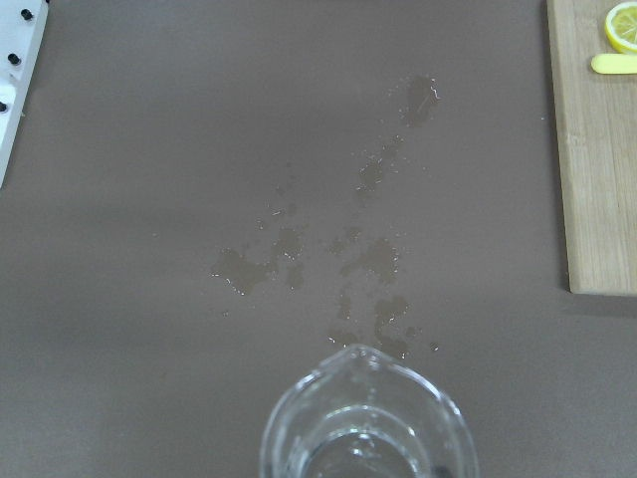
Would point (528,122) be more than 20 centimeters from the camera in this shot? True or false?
True.
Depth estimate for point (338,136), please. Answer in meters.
That's 0.473 meters.
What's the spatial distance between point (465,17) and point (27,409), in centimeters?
That's roughly 58.9 centimeters.
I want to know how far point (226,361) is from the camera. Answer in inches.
About 16.6 inches from the camera.
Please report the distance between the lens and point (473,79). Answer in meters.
Estimated at 0.478 meters.
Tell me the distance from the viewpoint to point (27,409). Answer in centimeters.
Approximately 42.3 centimeters.
